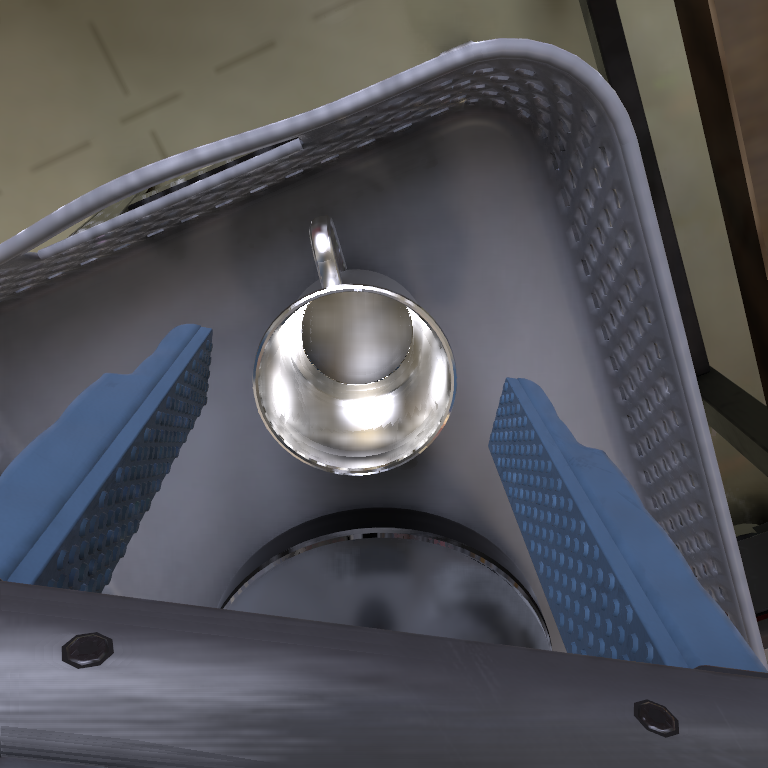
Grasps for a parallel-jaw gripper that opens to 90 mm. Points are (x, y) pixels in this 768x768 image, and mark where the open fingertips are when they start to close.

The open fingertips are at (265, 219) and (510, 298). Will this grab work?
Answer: No

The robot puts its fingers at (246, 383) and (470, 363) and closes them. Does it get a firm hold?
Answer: Yes

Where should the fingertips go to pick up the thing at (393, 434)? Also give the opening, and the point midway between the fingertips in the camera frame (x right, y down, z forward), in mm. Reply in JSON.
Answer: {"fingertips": [[231, 349], [479, 357]], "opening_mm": 84, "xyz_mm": [-9, -10, 235]}

